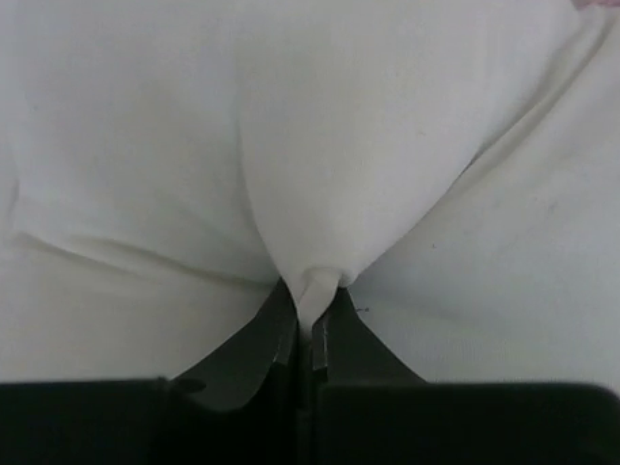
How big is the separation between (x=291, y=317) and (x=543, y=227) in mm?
103

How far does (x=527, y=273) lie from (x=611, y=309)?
0.103 feet

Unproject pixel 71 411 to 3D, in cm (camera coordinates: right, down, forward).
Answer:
(-1.5, 1.1, 3.4)

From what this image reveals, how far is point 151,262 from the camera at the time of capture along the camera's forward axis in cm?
19.0

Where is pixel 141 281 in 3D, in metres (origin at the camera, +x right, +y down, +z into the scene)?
(-0.058, 0.017, 0.189)

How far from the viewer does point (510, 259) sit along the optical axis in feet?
0.563

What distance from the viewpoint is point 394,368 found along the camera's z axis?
8.3 centimetres

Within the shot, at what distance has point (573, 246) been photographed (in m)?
0.171

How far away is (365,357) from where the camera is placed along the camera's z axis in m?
0.086

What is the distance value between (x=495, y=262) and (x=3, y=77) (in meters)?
0.226

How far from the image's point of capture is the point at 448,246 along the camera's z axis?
172 mm

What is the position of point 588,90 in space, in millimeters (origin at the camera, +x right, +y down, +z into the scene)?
(93, -48, 173)

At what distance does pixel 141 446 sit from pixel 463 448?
19 millimetres

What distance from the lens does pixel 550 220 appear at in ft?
0.561

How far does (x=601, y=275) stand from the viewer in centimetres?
17.1

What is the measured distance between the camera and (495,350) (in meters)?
0.179
